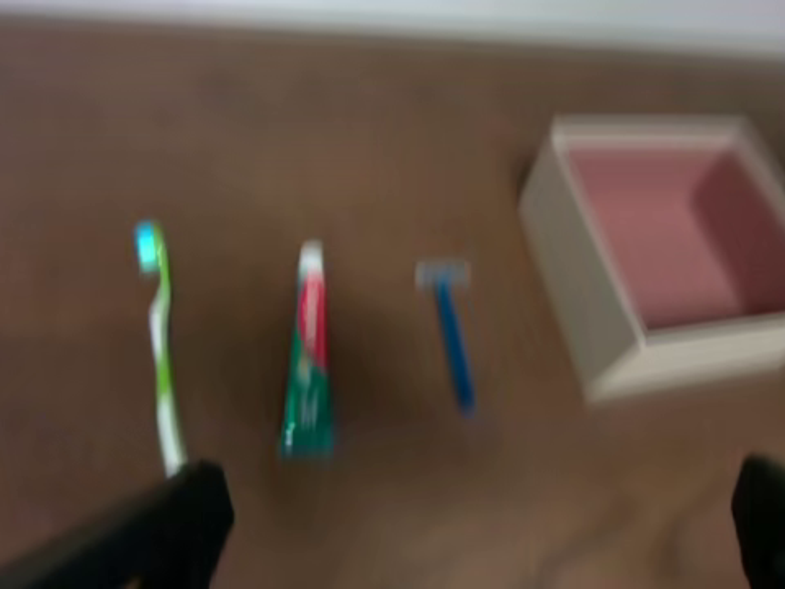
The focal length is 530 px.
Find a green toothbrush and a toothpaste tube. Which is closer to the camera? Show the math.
Green toothbrush: at (154, 262), depth ≈ 38.2 cm
Toothpaste tube: at (306, 440), depth ≈ 33.8 cm
Compare the depths: 33.8 < 38.2
Answer: toothpaste tube
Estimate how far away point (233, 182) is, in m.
0.434
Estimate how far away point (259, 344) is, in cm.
36.9
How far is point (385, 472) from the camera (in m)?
0.342
